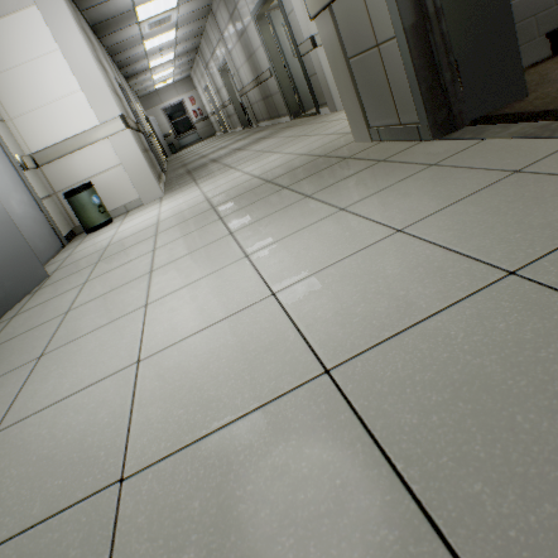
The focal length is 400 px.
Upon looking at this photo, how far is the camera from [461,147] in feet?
6.61

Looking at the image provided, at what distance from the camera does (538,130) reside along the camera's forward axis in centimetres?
178

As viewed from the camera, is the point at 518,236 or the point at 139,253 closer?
the point at 518,236

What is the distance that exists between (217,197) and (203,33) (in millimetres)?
11785

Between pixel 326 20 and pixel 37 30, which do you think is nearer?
pixel 326 20

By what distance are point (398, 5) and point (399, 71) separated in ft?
1.17

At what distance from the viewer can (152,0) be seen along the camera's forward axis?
7.88 m

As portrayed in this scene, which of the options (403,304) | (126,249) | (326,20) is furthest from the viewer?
(126,249)

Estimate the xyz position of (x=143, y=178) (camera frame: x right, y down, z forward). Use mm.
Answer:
(-1832, -1362, 5294)

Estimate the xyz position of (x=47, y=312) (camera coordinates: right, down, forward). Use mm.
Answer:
(-1378, 192, 2376)

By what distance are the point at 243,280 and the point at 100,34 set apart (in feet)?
31.5

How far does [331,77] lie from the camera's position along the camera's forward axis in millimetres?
5979

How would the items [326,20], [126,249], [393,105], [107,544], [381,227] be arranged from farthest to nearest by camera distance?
[126,249]
[326,20]
[393,105]
[381,227]
[107,544]

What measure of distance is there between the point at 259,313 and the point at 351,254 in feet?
1.29

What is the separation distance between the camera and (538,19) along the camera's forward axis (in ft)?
10.2

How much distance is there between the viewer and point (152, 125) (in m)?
17.8

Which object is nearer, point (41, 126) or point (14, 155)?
point (14, 155)

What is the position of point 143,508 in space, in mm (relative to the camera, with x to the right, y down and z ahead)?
(-261, 435, 800)

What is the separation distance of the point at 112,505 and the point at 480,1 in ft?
8.97

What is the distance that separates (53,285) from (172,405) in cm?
242

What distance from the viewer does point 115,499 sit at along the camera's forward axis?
85 cm

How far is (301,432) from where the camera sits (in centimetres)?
81

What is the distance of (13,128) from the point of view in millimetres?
4743
